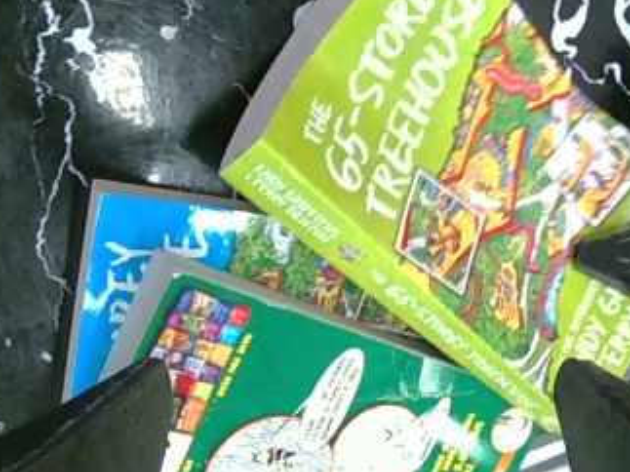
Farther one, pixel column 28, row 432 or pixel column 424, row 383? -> Pixel column 424, row 383.
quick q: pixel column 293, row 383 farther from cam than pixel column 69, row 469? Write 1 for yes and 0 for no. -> 1
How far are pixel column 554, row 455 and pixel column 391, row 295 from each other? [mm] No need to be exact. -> 195 millimetres.
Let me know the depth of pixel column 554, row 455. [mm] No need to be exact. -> 418 millimetres.
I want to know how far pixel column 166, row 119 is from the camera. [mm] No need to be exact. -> 302 millimetres.
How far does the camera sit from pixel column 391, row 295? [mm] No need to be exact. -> 292 millimetres.
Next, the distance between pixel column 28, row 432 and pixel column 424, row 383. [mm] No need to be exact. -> 230 millimetres.
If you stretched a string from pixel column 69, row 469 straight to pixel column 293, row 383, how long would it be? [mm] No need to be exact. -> 196 millimetres.
